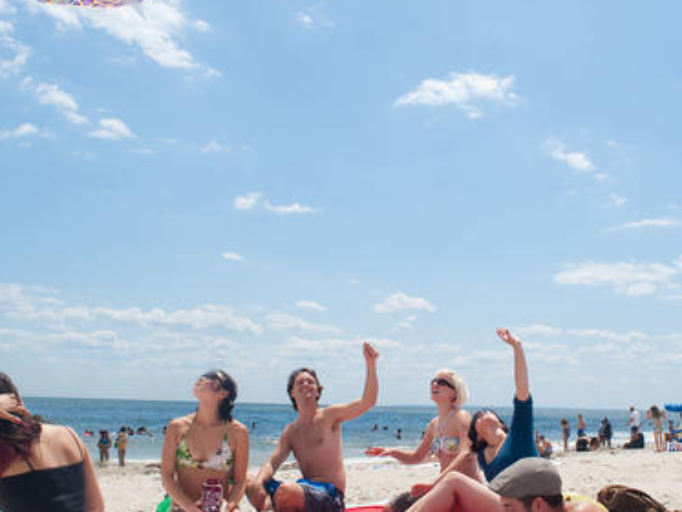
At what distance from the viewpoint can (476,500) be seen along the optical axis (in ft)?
17.7

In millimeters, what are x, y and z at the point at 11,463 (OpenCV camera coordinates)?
(-1576, 1017, 3697)

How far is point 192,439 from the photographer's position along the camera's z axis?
18.7 feet

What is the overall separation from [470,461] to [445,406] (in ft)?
1.92

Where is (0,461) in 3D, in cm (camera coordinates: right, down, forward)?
(-162, 100, 367)

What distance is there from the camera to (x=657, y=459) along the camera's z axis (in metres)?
15.2

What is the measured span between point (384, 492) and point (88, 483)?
21.7 ft

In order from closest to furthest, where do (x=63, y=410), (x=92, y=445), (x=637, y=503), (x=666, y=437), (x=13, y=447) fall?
1. (x=13, y=447)
2. (x=637, y=503)
3. (x=666, y=437)
4. (x=92, y=445)
5. (x=63, y=410)

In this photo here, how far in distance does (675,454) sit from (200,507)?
15.3 m

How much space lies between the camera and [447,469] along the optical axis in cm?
619

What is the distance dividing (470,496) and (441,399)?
1138 millimetres

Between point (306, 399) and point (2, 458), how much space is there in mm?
3305

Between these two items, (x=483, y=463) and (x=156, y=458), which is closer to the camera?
(x=483, y=463)

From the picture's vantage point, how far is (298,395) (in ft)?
22.0

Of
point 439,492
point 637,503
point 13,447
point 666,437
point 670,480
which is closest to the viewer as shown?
point 13,447

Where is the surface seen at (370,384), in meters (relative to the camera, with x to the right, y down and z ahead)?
(0.29, 1.20, 6.57)

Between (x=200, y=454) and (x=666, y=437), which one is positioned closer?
(x=200, y=454)

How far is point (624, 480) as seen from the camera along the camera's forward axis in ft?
37.0

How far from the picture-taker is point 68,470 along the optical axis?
12.5 ft

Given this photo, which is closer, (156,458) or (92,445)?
(156,458)

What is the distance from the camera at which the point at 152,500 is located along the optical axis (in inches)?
387

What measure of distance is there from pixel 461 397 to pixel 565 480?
259 inches

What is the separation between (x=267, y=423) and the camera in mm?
57878
